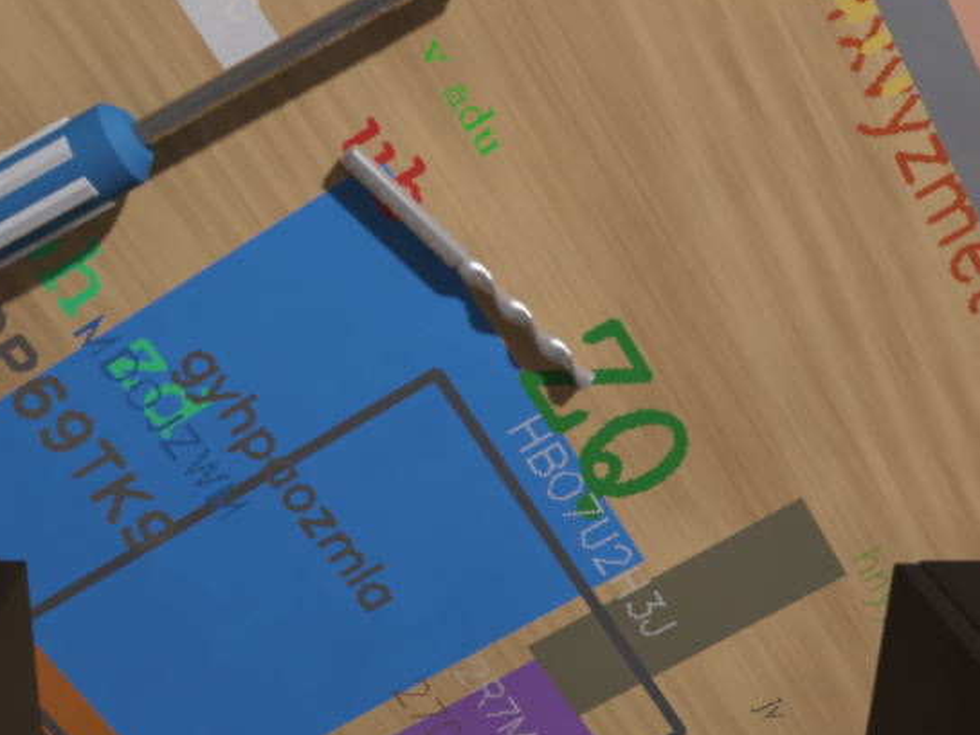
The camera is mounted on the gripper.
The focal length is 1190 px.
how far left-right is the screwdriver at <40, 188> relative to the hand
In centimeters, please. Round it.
6 cm left

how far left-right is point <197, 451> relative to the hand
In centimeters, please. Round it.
4 cm left

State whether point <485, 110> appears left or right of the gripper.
right

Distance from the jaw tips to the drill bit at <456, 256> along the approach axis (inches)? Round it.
roughly 5 in

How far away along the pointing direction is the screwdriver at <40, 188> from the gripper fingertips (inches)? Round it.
roughly 4 in

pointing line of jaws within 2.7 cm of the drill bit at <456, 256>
yes

